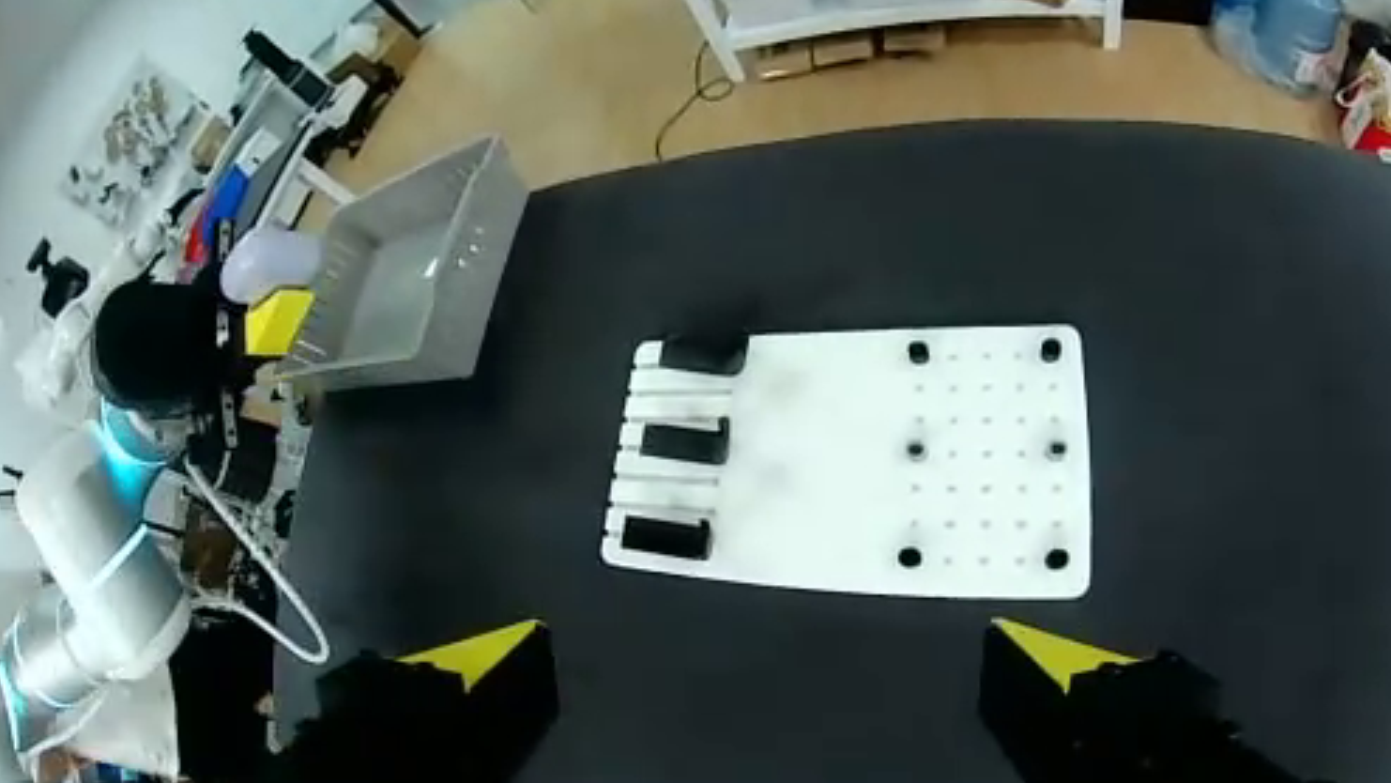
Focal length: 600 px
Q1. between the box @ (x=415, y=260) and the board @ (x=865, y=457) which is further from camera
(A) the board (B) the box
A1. B

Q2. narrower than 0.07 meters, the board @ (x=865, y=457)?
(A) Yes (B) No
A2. B

